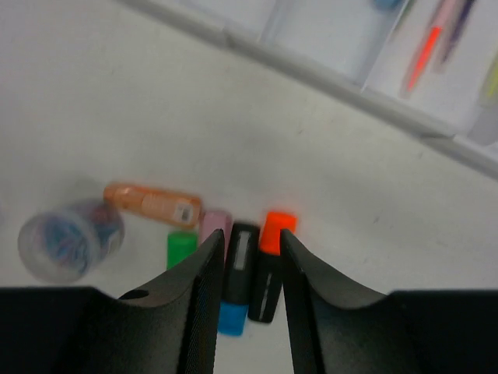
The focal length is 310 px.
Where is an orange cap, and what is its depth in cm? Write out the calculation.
Location: (273, 233)
Opposite edges: (271, 254), (283, 212)
Size in pixels = √((283 − 271)² + (254 − 212)²) = 44 px
Actual size ≈ 3.6 cm
Depth = focal length × actual size ÷ size in pixels = 310 × 3.6 ÷ 44 = 25.4 cm
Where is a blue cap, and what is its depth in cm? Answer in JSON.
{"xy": [233, 319], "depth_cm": 26.5}
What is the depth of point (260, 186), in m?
0.261
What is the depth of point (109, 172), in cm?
26.5
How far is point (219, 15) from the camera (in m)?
0.232
